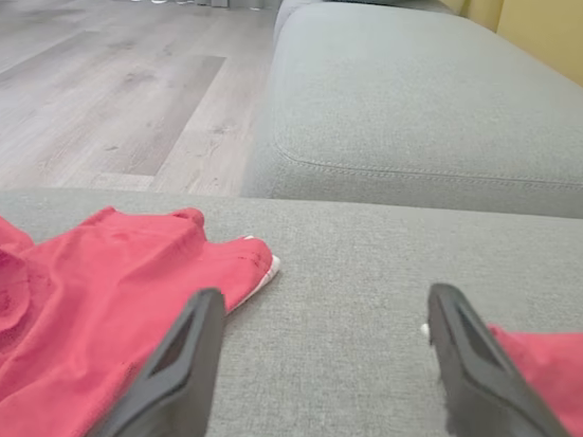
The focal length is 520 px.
Input: What's the range from the camera to pixel (195, 133)? In feet, please. Format: JSON
Output: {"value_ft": 5.0}
Input: What is the distance between the camera and pixel (338, 24)? In feet, please. Format: JSON
Output: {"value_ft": 3.6}
Input: From this vantage point, how far off is pixel (116, 99)? In feet, please. Format: JSON
Output: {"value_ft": 5.7}
Input: Depth reading at pixel (259, 76)? In feet, please. Format: JSON
Output: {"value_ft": 6.9}
Input: Pixel (195, 159) farther than pixel (417, 361) by? In feet, please. Format: JSON
Output: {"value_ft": 3.7}
Input: Camera distance of pixel (70, 210)? In feet, please. Format: JSON
Output: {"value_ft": 1.2}
Input: What is the true 3D distance from pixel (259, 76) to pixel (417, 361)? In feet, please. Format: JSON
Output: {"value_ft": 6.5}
